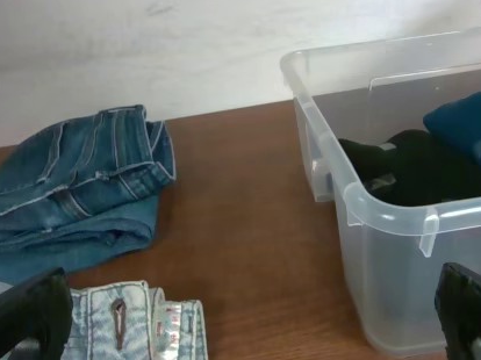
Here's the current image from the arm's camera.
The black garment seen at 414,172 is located 25cm from the end effector's fingertips.
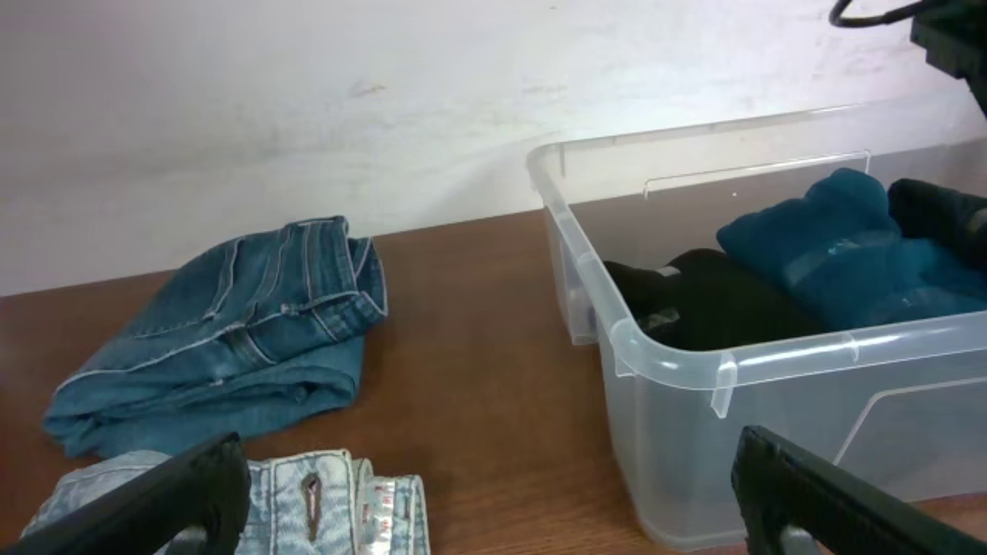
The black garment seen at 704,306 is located 25cm from the end effector's fingertips.
